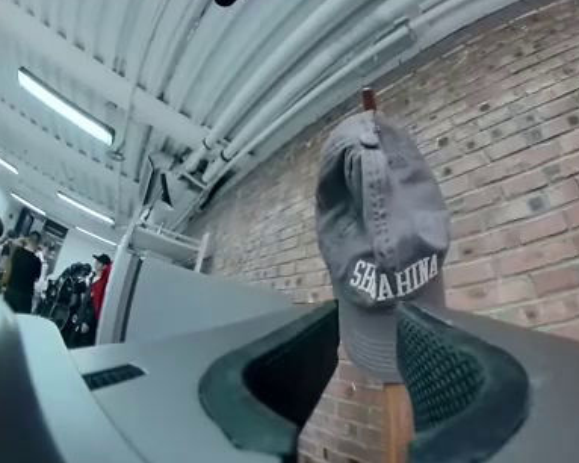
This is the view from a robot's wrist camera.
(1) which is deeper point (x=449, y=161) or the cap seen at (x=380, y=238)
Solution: point (x=449, y=161)
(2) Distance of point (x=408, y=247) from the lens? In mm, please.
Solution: 153
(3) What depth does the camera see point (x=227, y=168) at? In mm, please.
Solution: 1913
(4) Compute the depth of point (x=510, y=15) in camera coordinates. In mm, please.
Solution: 370
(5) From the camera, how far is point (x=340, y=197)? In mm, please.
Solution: 213
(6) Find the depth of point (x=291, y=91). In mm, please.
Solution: 1125
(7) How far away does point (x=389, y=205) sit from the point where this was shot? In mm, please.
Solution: 158
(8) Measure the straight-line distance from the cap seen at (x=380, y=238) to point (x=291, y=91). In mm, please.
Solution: 1234
